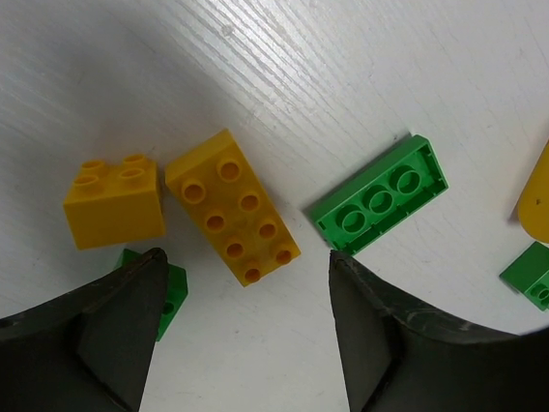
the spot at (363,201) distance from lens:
7.4 in
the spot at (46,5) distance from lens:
4.9 in
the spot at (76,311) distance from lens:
3.2 in
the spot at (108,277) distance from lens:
4.2 in
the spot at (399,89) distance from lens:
6.8 in
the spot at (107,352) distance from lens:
3.5 in
